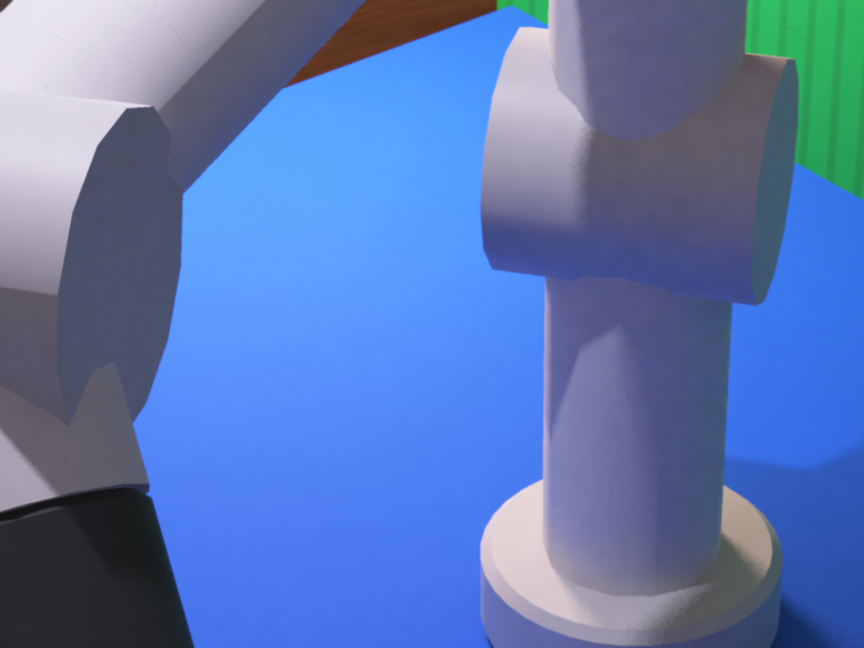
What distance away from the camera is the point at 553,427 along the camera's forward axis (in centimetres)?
110.2

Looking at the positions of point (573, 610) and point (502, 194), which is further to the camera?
point (573, 610)

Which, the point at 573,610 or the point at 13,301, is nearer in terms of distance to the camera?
the point at 13,301

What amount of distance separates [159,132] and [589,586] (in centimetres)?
41.1

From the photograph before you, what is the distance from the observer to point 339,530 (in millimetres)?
1215

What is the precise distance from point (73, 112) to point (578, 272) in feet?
1.14

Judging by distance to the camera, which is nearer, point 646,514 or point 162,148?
point 162,148

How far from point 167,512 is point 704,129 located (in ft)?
1.05

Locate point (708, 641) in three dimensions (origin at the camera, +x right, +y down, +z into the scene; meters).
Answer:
(0.100, 0.115, 1.109)

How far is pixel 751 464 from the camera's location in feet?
4.10

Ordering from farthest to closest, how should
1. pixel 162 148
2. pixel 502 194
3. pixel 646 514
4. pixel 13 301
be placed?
pixel 646 514 → pixel 502 194 → pixel 162 148 → pixel 13 301

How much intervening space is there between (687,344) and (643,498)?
0.212 ft

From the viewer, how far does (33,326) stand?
71.0 cm

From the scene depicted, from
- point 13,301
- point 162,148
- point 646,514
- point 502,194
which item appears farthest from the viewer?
point 646,514

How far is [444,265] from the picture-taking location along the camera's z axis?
1.38 metres

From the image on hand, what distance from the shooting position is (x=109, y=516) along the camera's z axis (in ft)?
2.38

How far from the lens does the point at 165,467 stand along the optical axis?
4.112 feet

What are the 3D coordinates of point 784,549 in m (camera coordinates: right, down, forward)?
(0.138, 0.088, 1.202)

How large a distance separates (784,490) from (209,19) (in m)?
0.52

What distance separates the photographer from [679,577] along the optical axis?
3.677 ft

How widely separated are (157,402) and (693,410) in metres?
0.30

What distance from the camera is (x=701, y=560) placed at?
1.12 m

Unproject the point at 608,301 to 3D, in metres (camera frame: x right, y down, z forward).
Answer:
(0.061, -0.008, 1.055)
